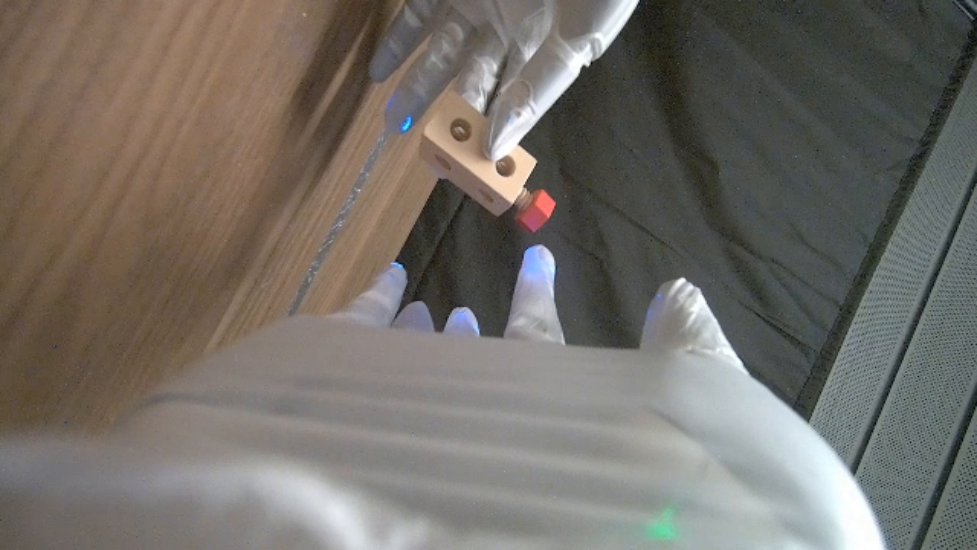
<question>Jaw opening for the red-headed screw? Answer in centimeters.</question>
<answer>2.2 cm.</answer>
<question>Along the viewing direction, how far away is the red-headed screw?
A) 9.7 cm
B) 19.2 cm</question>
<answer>B)</answer>
